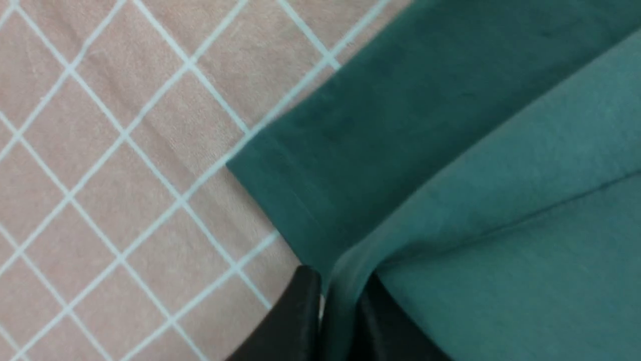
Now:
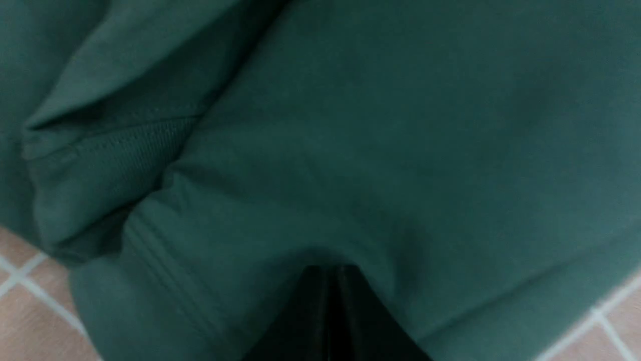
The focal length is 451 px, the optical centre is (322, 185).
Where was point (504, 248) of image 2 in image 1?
out of view
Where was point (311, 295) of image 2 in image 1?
on the gripper
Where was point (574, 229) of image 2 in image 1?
out of view
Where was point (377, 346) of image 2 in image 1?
on the gripper
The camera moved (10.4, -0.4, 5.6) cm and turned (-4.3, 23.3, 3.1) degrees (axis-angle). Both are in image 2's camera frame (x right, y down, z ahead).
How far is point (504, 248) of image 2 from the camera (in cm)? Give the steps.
In image 1: out of view, so can't triangulate
Estimated depth ≈ 12.0 cm
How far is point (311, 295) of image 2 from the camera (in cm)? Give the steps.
In image 1: it moves with the camera, so can't triangulate
Estimated depth ≈ 9.7 cm
